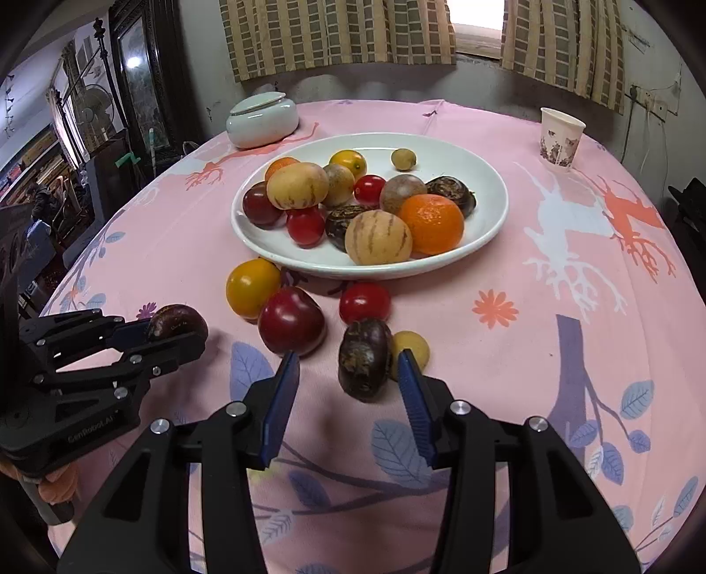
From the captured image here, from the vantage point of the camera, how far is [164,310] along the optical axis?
0.14m

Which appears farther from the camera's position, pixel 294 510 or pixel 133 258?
pixel 133 258

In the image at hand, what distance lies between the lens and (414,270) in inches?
6.07

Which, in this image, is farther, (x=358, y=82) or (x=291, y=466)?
(x=358, y=82)

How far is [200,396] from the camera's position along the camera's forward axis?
150 mm

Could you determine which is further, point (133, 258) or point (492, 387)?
point (133, 258)

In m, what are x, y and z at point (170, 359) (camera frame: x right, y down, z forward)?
(-0.097, 0.038, 0.120)

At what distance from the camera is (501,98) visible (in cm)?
67.8

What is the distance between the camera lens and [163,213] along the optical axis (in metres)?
0.31

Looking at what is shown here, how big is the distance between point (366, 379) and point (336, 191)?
0.543ft

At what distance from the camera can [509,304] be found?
0.17m

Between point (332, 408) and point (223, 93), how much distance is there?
4.983 ft

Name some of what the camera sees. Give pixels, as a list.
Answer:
- small yellow fruit [415,348]

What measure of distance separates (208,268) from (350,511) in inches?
8.80

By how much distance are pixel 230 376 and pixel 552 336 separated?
21.6 centimetres

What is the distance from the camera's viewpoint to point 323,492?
10.9 centimetres

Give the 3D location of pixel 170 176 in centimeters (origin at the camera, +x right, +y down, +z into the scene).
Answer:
(-33.1, -20.6, 39.1)

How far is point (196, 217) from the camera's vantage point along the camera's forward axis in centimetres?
28.5
